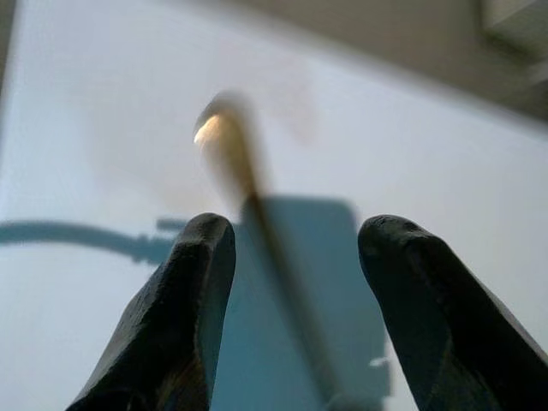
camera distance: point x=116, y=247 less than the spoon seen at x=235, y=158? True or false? true
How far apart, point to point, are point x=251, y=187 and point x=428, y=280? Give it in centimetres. 7.0 centimetres
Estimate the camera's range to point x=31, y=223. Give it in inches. 3.7 inches
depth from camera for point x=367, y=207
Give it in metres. 0.147 metres
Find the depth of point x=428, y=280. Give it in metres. 0.069 metres
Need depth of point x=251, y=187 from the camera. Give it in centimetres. 12.4 centimetres
